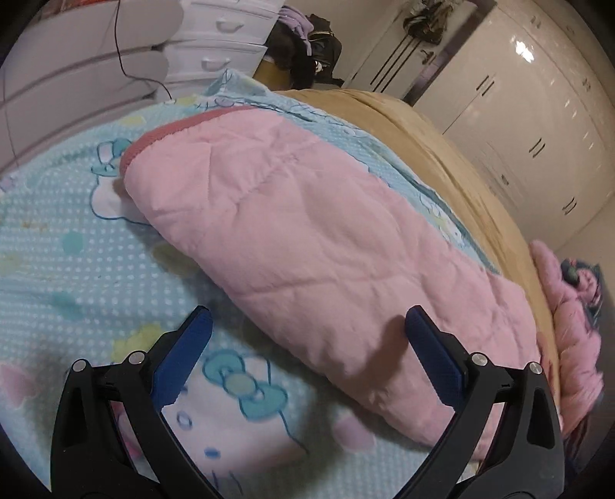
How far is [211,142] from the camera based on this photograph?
0.13m

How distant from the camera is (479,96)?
1436 millimetres

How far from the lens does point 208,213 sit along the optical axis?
4.10 inches

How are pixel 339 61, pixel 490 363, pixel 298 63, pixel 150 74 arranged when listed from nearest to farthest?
pixel 490 363
pixel 150 74
pixel 298 63
pixel 339 61

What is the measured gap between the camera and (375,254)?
0.13 meters

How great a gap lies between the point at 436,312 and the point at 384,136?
0.38 meters

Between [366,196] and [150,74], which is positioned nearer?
[366,196]

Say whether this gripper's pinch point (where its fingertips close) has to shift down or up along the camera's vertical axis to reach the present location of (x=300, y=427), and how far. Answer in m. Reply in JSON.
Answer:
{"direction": "down", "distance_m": 0.061}

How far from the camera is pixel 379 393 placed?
0.10 metres

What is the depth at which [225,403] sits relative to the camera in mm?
89

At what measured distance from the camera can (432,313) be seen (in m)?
0.14

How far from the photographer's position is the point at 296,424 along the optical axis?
0.10 metres

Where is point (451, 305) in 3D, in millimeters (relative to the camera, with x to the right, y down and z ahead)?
(104, 44, 145)

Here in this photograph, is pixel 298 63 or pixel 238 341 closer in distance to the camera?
pixel 238 341

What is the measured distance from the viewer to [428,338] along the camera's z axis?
85 millimetres

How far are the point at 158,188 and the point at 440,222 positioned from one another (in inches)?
14.06

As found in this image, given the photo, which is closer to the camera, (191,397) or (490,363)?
(490,363)

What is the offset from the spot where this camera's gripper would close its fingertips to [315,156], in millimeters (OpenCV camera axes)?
(6, -96, 25)

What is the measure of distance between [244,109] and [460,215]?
0.44m

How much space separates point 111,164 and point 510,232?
1321 mm

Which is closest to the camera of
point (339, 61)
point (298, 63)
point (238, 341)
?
point (238, 341)

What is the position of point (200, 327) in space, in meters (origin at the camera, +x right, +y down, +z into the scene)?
(-0.048, 0.037, 0.094)

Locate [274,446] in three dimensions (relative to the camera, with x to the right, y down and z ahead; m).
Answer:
(-0.016, 0.100, 0.086)

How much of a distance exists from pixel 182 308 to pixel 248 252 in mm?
46

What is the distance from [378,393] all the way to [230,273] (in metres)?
0.09

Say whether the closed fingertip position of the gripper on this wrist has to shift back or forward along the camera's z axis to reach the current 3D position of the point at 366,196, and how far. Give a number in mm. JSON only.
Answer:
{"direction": "forward", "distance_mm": 20}

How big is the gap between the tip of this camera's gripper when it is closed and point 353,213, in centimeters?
5.9
